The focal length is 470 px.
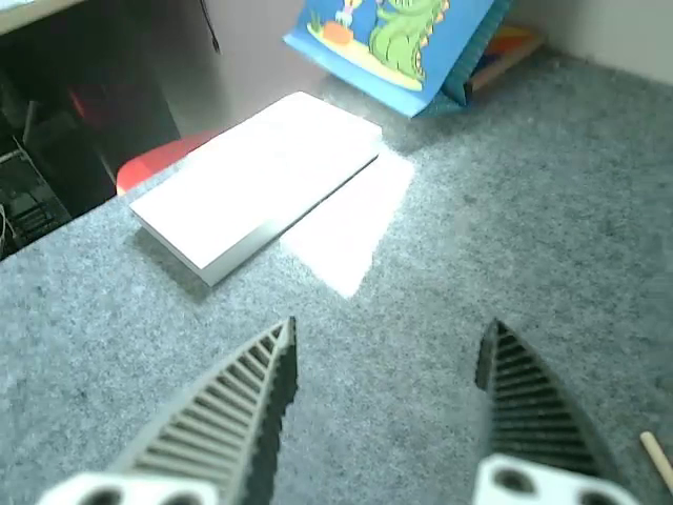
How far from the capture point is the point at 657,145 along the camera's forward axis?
371 mm

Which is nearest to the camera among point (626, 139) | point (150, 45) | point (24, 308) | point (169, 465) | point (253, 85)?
point (169, 465)

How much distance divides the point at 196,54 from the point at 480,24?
0.913 m

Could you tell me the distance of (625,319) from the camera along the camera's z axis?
0.918 feet

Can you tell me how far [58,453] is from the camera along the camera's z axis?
0.891ft

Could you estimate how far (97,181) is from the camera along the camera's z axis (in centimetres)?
151.8

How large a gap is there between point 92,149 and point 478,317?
3.281 ft

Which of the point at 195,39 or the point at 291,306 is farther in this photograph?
the point at 195,39

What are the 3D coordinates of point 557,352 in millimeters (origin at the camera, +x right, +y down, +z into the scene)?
(127, 57, 272)

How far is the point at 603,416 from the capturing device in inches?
9.69

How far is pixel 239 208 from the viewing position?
1.166 feet

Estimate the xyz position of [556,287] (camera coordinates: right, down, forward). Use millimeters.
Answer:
(140, 22, 300)

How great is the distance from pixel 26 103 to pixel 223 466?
2017 mm

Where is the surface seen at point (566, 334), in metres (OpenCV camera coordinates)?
(0.136, 0.047, 0.279)

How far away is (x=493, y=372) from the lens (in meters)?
0.106

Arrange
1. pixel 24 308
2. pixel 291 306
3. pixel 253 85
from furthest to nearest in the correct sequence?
pixel 253 85 > pixel 24 308 > pixel 291 306

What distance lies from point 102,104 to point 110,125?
0.049 metres

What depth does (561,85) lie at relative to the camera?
1.438 ft

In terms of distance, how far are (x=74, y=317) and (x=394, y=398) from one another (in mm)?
231

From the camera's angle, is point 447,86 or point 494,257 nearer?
point 494,257

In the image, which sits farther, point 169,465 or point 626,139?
point 626,139

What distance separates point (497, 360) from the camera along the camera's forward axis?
110 millimetres

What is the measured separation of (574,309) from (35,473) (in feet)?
1.072
